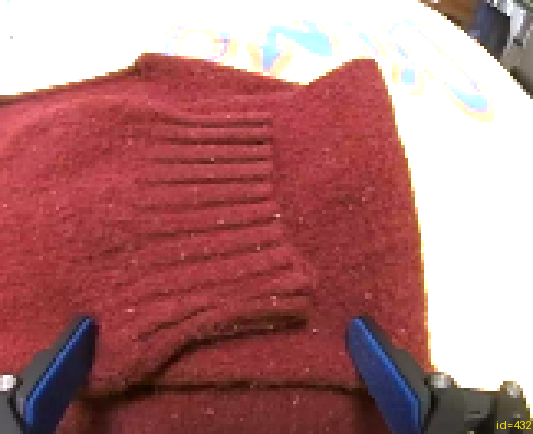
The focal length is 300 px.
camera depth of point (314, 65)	21.4 cm
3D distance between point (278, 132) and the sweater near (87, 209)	9.9 cm
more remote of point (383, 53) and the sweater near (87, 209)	point (383, 53)
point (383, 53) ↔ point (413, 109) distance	9.4 cm
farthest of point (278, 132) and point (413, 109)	point (413, 109)
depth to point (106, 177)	12.1 cm
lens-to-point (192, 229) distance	11.8 cm
